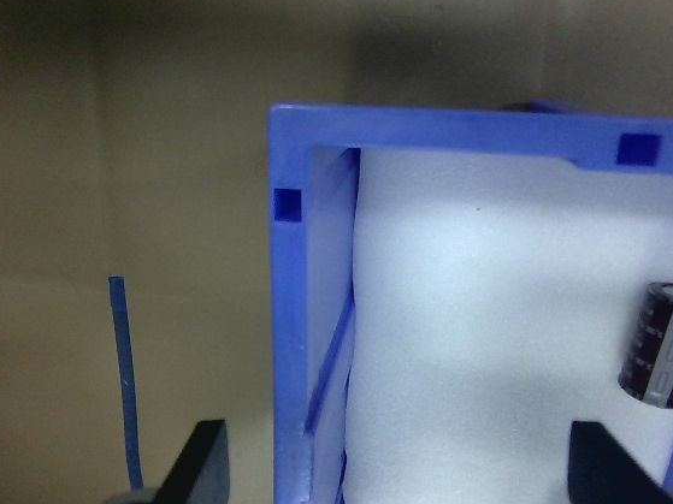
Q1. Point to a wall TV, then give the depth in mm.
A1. This photo doesn't show any wall TV.

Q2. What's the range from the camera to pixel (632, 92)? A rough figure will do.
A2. about 267 mm

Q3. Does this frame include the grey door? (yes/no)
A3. no

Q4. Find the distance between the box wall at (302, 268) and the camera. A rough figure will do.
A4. about 170 mm

